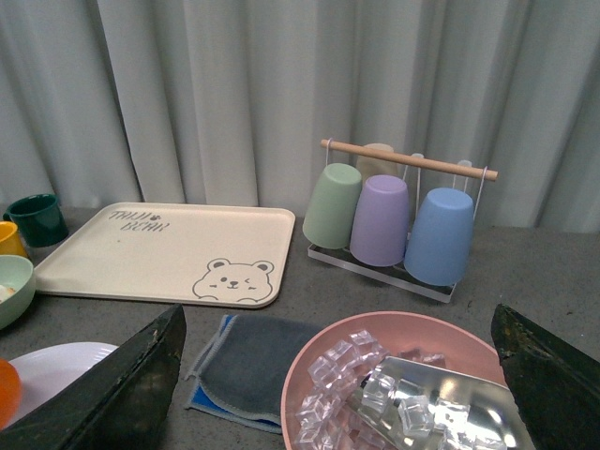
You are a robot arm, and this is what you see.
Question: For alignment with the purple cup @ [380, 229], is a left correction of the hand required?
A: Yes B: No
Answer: B

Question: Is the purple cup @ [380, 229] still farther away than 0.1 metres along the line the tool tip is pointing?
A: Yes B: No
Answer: A

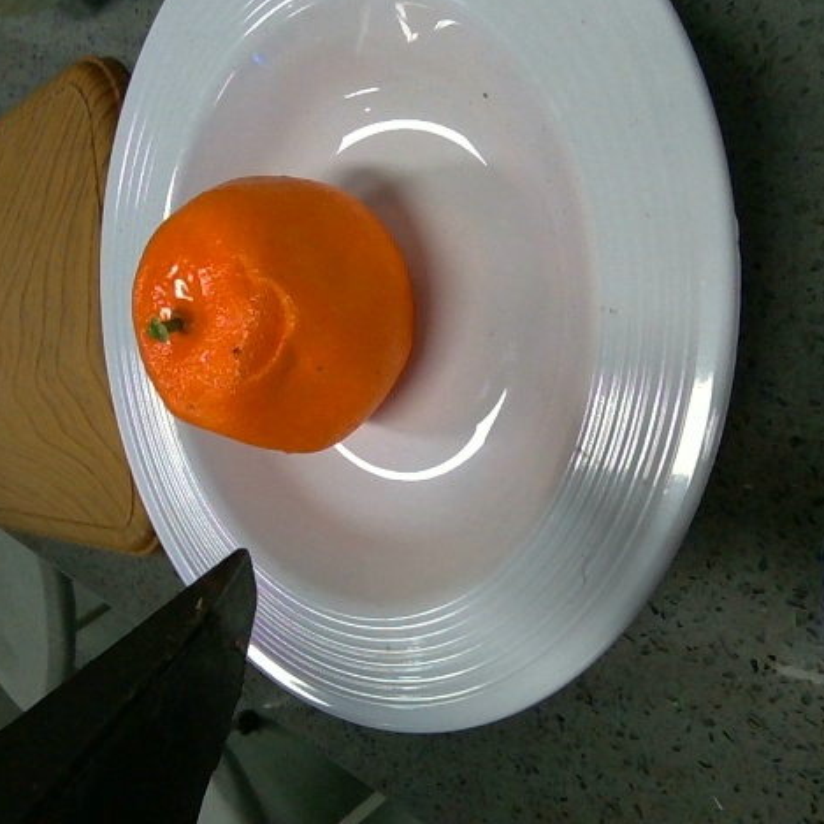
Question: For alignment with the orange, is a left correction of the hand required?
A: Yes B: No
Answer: A

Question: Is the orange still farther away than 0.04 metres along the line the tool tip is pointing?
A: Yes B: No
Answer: A

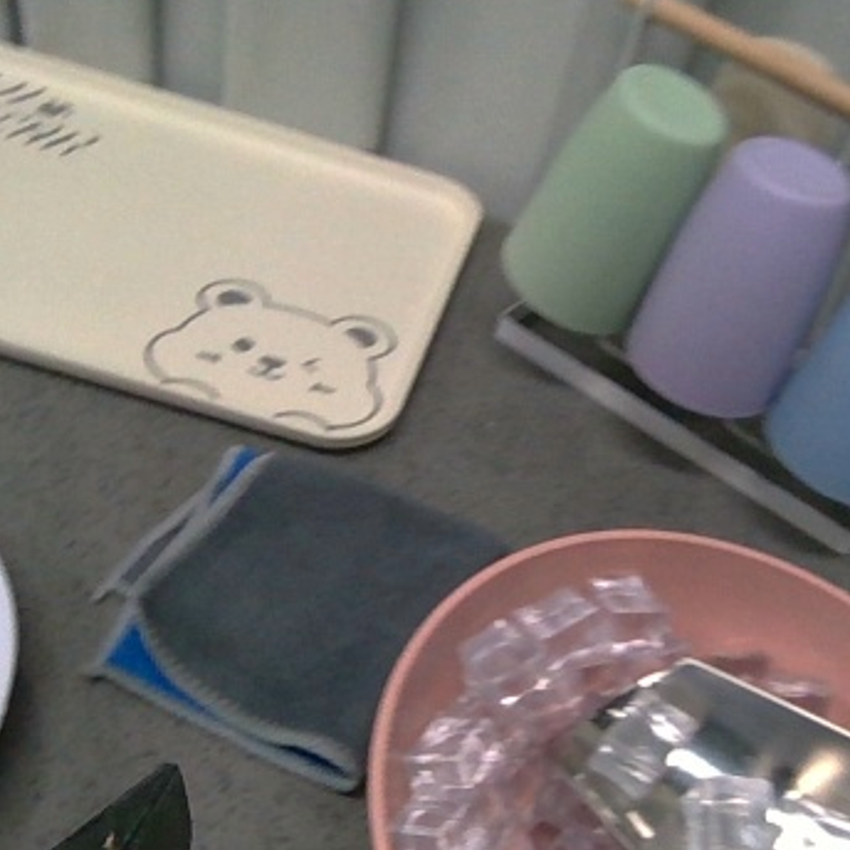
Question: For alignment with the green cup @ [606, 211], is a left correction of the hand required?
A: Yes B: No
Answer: B

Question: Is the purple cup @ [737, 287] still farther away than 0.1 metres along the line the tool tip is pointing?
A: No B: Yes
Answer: B

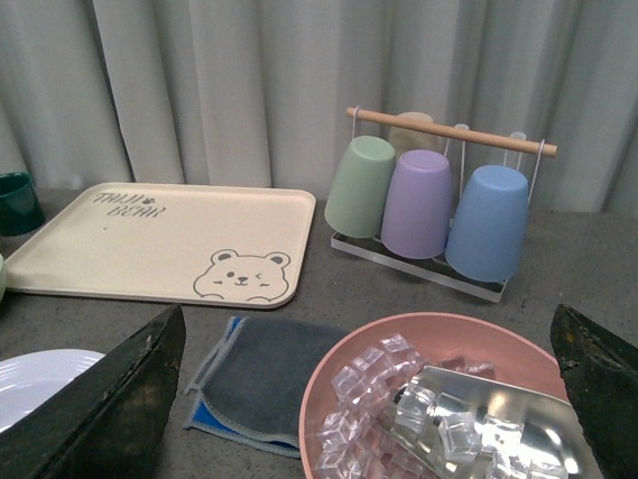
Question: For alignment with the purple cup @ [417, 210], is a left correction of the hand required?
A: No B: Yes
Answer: A

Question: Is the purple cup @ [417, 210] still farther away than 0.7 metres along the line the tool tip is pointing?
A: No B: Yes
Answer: A

